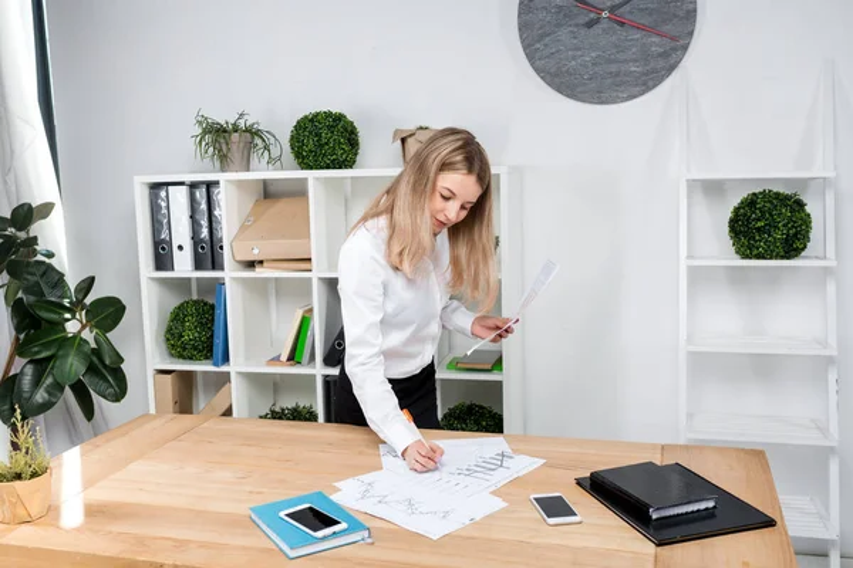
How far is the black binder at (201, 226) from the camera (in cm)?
289.5
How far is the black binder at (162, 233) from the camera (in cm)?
292.4
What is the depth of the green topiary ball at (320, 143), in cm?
273.2
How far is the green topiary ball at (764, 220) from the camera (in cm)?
243.8
